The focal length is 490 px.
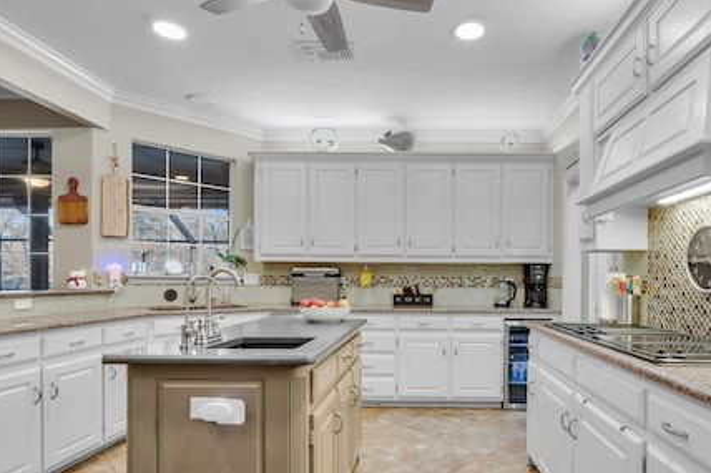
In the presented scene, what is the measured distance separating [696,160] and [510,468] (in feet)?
7.14

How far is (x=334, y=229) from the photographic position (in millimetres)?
5064

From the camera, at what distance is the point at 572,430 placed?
2.04 m

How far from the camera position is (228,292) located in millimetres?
5219

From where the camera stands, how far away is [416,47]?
3.55 metres

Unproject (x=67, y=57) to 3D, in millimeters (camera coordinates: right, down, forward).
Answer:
(-2061, -1281, 4074)

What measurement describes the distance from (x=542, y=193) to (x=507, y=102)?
957 millimetres

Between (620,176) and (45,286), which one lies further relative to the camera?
(45,286)

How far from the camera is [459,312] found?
456 centimetres

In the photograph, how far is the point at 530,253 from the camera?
4713 millimetres

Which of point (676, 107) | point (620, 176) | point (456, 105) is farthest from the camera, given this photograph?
point (456, 105)

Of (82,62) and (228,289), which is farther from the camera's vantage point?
(228,289)

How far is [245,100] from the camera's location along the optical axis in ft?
15.7

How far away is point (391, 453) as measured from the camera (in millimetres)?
3262

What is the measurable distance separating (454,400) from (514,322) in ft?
3.05

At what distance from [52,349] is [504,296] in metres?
3.82

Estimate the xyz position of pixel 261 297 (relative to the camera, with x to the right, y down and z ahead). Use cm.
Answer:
(-96, 67, 536)

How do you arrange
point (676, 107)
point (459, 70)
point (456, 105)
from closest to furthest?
point (676, 107)
point (459, 70)
point (456, 105)

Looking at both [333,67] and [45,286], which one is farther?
[45,286]

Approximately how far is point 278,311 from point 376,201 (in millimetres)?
1440

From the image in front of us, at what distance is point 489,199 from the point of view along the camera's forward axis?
484 centimetres

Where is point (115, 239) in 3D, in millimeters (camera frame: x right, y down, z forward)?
(-2067, 56, 4682)

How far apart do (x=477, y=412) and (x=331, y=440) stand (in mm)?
2562
